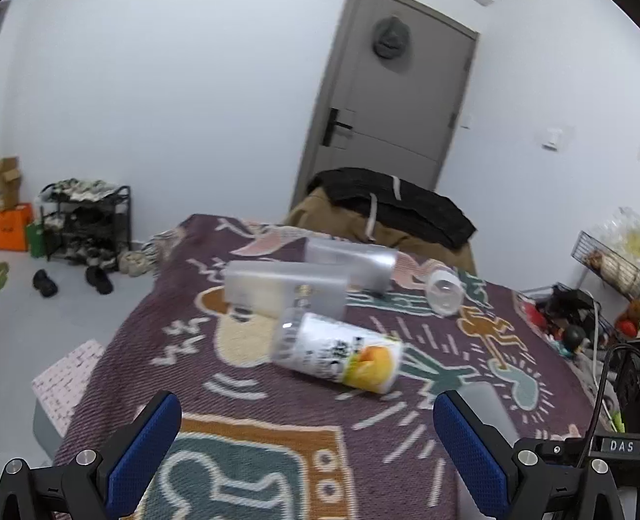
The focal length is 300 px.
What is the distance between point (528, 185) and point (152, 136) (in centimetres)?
198.4

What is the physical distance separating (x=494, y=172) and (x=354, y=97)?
34.39 inches

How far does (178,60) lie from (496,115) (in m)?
1.777

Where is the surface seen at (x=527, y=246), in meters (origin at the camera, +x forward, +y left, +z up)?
(1.082, -0.892, 0.089)

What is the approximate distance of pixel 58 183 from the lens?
1289 mm

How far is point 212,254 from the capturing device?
1.565 feet

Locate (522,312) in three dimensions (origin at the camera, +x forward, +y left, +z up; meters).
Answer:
(0.650, -0.527, -0.115)

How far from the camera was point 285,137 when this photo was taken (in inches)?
64.92

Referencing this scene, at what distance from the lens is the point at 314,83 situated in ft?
4.999

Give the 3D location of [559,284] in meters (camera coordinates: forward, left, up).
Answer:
(0.735, -0.760, -0.044)

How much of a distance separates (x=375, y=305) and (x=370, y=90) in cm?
155.1

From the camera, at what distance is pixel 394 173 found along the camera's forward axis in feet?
5.980

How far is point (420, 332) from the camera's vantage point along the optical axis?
0.442m

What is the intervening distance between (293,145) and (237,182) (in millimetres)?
394

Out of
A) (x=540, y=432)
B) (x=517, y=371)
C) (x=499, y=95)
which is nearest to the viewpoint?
(x=540, y=432)

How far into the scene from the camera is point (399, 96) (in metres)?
1.603

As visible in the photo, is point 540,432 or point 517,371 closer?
point 540,432

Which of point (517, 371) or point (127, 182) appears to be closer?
point (517, 371)

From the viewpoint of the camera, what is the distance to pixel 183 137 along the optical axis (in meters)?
1.542

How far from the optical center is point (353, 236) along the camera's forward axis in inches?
32.30

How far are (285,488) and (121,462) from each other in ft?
0.584

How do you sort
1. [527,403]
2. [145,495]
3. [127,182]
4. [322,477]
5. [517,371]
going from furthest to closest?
[127,182] > [517,371] > [527,403] > [322,477] > [145,495]
